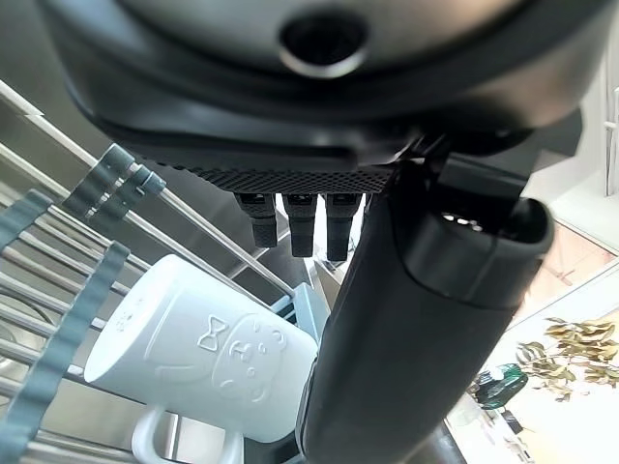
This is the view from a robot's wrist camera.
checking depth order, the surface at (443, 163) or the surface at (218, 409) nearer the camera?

The surface at (443, 163).

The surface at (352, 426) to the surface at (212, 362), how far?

Approximately 10.0 centimeters.

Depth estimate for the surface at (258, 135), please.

Approximately 5.4 centimeters.

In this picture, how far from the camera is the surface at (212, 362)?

Approximately 15.7 centimeters.

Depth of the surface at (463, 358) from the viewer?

Approximately 6.7 centimeters.

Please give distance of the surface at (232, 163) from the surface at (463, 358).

Approximately 6.8 centimeters.

